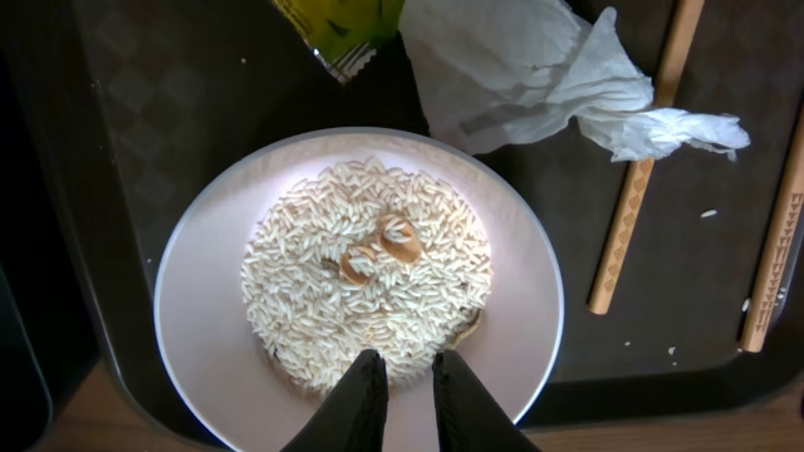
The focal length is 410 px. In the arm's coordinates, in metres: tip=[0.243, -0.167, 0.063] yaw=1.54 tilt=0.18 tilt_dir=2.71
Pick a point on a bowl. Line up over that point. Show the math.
Bowl: pixel (255, 413)
Going straight down, the gripper lands at: (390, 275)
Error right in the image ≈ -0.048 m
Error up in the image ≈ -0.044 m
Image right, in the arm's axes = (cos(yaw), sin(yaw)) = (cos(1.54), sin(1.54)) = (0.031, 1.000)
Image up, in the arm's axes = (-sin(yaw), cos(yaw)) = (-1.000, 0.031)
Move = error right × image right + error up × image up = -0.048 × (0.031, 1.000) + (-0.044) × (-1.000, 0.031) = (0.043, -0.049) m
Goal = tip + move = (0.243, -0.167) + (0.043, -0.049) = (0.286, -0.216) m
Length of the move = √(0.043² + (-0.049)²) = 0.065 m
Lined up already (within 0.02 m)? 0.065 ≥ 0.02, so no
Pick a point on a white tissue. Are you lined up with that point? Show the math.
White tissue: pixel (520, 68)
Going straight down, the gripper lands at: (390, 275)
Error right in the image ≈ 0.040 m
Error up in the image ≈ 0.071 m
Image right, in the arm's axes = (cos(yaw), sin(yaw)) = (cos(1.54), sin(1.54)) = (0.031, 1.000)
Image up, in the arm's axes = (-sin(yaw), cos(yaw)) = (-1.000, 0.031)
Move = error right × image right + error up × image up = 0.040 × (0.031, 1.000) + 0.071 × (-1.000, 0.031) = (-0.070, 0.042) m
Goal = tip + move = (0.243, -0.167) + (-0.070, 0.042) = (0.173, -0.125) m
Length of the move = √((-0.070)² + 0.042²) = 0.082 m
Lined up (within 0.02 m)? 0.082 ≥ 0.02, so no
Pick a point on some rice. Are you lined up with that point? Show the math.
Rice: pixel (322, 318)
Going straight down, the gripper lands at: (390, 275)
Error right in the image ≈ -0.025 m
Error up in the image ≈ -0.015 m
Image right, in the arm's axes = (cos(yaw), sin(yaw)) = (cos(1.54), sin(1.54)) = (0.031, 1.000)
Image up, in the arm's axes = (-sin(yaw), cos(yaw)) = (-1.000, 0.031)
Move = error right × image right + error up × image up = -0.025 × (0.031, 1.000) + (-0.015) × (-1.000, 0.031) = (0.014, -0.025) m
Goal = tip + move = (0.243, -0.167) + (0.014, -0.025) = (0.257, -0.192) m
Length of the move = √(0.014² + (-0.025)²) = 0.029 m
Lined up (within 0.02 m)? 0.029 ≥ 0.02, so no
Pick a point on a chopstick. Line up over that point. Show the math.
Chopstick: pixel (641, 168)
Going straight down, the gripper lands at: (390, 275)
Error right in the image ≈ 0.095 m
Error up in the image ≈ 0.038 m
Image right, in the arm's axes = (cos(yaw), sin(yaw)) = (cos(1.54), sin(1.54)) = (0.031, 1.000)
Image up, in the arm's axes = (-sin(yaw), cos(yaw)) = (-1.000, 0.031)
Move = error right × image right + error up × image up = 0.095 × (0.031, 1.000) + 0.038 × (-1.000, 0.031) = (-0.035, 0.096) m
Goal = tip + move = (0.243, -0.167) + (-0.035, 0.096) = (0.208, -0.071) m
Length of the move = √((-0.035)² + 0.096²) = 0.102 m
Lined up already (within 0.02 m)? 0.102 ≥ 0.02, so no
